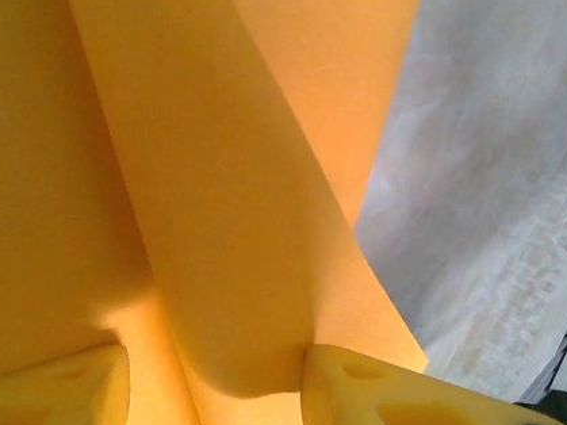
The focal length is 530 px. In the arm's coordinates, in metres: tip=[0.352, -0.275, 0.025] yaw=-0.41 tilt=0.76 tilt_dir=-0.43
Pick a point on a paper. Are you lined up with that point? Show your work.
Paper: pixel (7, 251)
Going straight down, the gripper lands at: (212, 369)
Gap right in the picture ≈ -0.027 m
Gap up in the picture ≈ 0.033 m
Picture right, in the arm's axes = (cos(yaw), sin(yaw)) = (cos(-0.41), sin(-0.41)) = (0.917, -0.399)
Picture up, in the arm's axes = (-sin(yaw), cos(yaw)) = (0.399, 0.917)
Move = gap right * picture right + gap up * picture up = -0.027 * (0.917, -0.399) + 0.033 * (0.399, 0.917) = (-0.012, 0.041) m
Target = tip + move = (0.352, -0.275) + (-0.012, 0.041) = (0.340, -0.234) m
Distance to move = sqrt((-0.012)^2 + 0.041^2) = 0.043 m
Lined up (within 0.02 m)? 0.043 >= 0.02, so no
